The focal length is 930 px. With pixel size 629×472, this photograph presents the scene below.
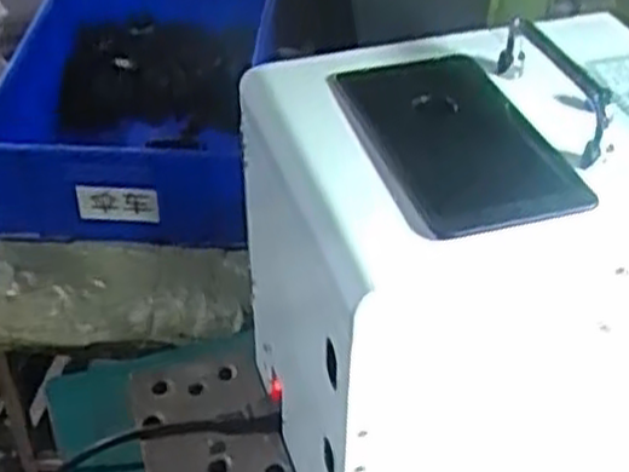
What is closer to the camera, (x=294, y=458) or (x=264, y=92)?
(x=264, y=92)

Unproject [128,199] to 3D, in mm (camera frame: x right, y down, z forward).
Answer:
(-236, -46, 1186)

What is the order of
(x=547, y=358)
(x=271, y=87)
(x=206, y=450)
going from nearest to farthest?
1. (x=547, y=358)
2. (x=271, y=87)
3. (x=206, y=450)

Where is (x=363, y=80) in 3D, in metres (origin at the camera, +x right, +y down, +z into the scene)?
(0.029, -0.092, 0.562)

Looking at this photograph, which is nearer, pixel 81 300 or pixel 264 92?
pixel 264 92

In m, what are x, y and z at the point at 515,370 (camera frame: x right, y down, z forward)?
(0.108, 0.072, 0.498)

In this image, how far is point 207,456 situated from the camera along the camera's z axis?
675 mm

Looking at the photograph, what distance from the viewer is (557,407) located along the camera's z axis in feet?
1.73

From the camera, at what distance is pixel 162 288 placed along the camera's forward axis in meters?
1.15

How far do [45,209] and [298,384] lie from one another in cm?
63.6

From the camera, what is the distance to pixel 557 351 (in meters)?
0.50

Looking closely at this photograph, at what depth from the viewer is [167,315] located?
116.9 cm

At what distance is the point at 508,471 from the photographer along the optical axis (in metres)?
0.55

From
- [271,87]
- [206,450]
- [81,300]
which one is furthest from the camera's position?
[81,300]

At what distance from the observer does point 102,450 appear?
2.291 ft

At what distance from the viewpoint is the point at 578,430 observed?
1.802 feet

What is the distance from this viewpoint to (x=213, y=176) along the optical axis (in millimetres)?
1186

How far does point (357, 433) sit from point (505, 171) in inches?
6.11

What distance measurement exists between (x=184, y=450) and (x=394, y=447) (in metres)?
0.23

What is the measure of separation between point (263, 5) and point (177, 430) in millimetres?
946

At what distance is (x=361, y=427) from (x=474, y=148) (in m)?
0.16

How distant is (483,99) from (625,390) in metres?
0.19

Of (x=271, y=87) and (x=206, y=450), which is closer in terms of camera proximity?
(x=271, y=87)
